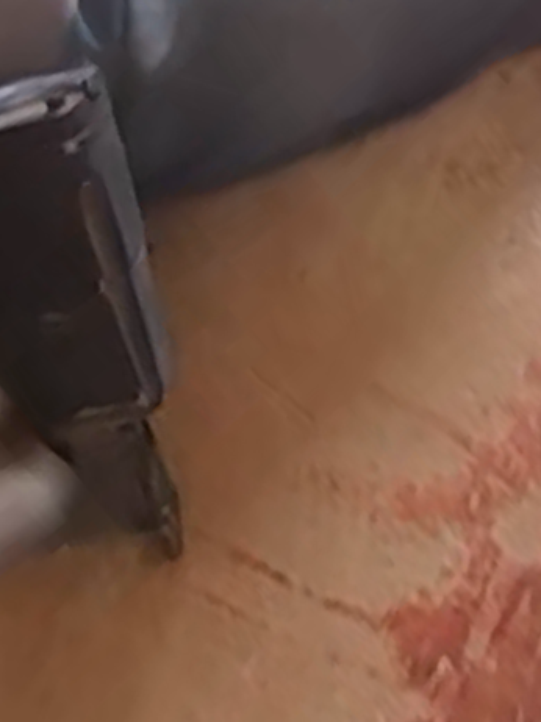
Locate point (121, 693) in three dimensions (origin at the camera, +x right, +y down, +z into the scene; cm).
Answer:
(-7.1, 16.0, 60.5)

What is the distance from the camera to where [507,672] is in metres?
0.58

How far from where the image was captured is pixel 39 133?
466 mm

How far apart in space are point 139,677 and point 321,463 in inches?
5.31

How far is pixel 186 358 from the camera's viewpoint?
61.4cm

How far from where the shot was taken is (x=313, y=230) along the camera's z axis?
1.998ft

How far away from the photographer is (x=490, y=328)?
597 millimetres

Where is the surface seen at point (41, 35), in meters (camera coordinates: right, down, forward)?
(-0.102, -0.145, 0.510)

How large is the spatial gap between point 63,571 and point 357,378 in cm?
17.4

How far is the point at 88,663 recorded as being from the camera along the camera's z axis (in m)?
0.61

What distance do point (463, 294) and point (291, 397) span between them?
10.5 centimetres

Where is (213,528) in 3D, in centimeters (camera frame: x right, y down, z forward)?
(-2.7, 8.3, 60.4)

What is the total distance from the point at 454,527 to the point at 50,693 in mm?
213

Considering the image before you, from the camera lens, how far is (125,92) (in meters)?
0.53

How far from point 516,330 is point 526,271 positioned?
0.03 m

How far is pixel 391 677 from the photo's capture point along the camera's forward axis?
591 mm

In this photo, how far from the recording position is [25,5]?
496 millimetres

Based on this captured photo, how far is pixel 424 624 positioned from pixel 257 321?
17.5cm
